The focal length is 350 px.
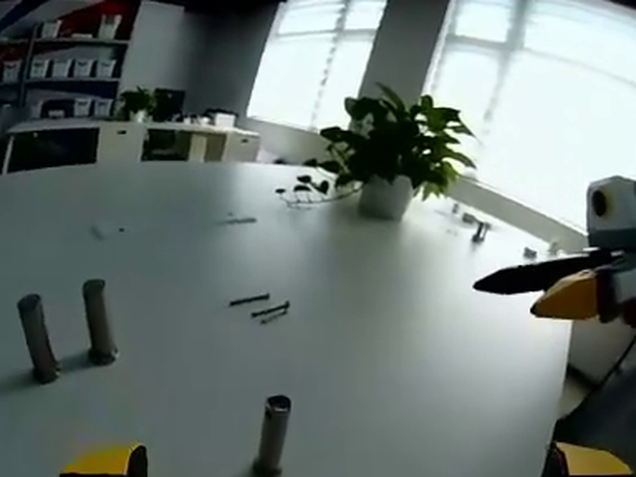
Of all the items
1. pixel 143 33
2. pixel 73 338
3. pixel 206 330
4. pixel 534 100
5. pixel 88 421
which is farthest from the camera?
pixel 143 33

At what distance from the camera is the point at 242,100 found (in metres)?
4.401

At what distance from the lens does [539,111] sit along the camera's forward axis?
6.625 feet

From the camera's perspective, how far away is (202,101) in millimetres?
5085

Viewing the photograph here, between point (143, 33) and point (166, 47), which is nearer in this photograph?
point (143, 33)

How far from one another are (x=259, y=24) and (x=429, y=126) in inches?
173.54

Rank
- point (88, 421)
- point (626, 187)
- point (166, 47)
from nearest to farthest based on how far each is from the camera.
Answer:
1. point (88, 421)
2. point (626, 187)
3. point (166, 47)

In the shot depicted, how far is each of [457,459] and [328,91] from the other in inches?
142.47

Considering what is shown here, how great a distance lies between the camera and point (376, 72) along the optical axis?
2869 mm

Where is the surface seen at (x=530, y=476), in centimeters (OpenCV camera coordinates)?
(17.4, 18.7, 19.7)

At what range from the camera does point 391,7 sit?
2.695 metres

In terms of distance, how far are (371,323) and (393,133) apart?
0.635 meters

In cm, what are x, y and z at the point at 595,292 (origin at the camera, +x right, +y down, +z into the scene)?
(15.9, 2.4, 15.4)

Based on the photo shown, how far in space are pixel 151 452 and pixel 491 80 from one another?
2.841 meters

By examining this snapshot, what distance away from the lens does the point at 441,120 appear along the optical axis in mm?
833

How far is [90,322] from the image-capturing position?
0.706 feet

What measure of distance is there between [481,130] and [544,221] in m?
0.818

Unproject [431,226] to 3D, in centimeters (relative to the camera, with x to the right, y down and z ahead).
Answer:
(34.2, -4.4, 103.0)

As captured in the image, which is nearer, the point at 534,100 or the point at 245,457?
the point at 245,457

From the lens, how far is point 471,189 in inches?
93.71

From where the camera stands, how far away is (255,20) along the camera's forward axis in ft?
13.820

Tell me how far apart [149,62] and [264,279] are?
18.024 feet

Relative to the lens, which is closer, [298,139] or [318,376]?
[318,376]
